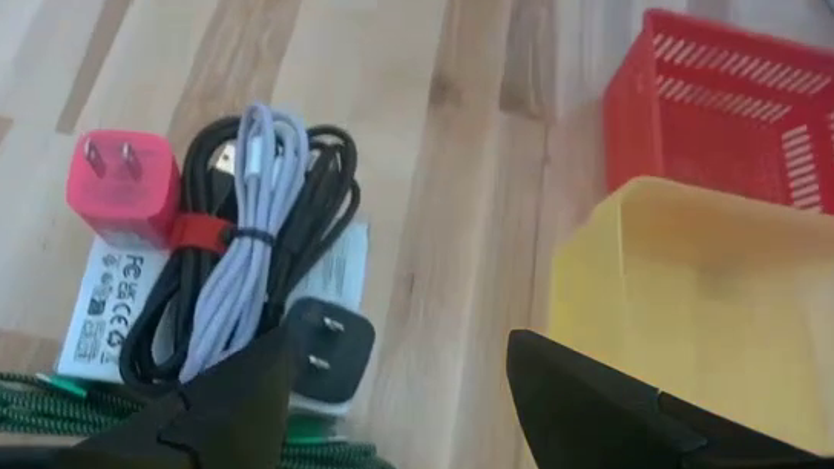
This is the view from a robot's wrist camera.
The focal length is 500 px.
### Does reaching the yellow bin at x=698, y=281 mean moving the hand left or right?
Right

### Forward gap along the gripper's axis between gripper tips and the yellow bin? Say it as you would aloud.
Seventeen centimetres

